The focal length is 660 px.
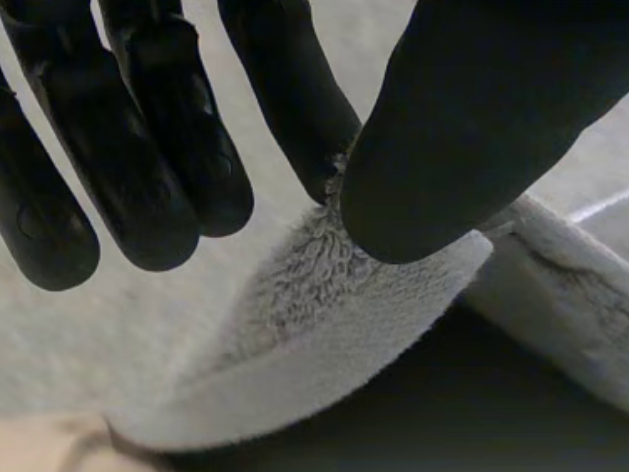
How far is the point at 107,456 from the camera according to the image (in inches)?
9.76

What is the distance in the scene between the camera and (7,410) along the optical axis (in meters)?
0.555

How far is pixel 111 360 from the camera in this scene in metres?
0.587

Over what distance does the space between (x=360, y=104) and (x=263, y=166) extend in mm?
120

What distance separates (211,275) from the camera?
0.621 meters

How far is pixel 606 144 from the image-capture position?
2.541ft

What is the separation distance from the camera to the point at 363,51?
675mm

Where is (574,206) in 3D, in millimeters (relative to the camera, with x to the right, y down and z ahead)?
(281, -31, 761)

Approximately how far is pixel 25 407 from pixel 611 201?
2.148ft

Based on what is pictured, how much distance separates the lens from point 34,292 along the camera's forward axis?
564mm

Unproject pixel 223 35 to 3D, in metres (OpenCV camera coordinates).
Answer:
(-0.087, -0.188, 0.624)

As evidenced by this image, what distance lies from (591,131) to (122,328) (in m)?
0.546

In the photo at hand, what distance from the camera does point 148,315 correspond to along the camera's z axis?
1.966ft

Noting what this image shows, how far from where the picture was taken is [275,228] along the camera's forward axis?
643 millimetres

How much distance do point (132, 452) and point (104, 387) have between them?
1.190 ft

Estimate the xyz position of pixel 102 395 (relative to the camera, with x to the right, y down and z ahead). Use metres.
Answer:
(-0.196, 0.148, 0.584)
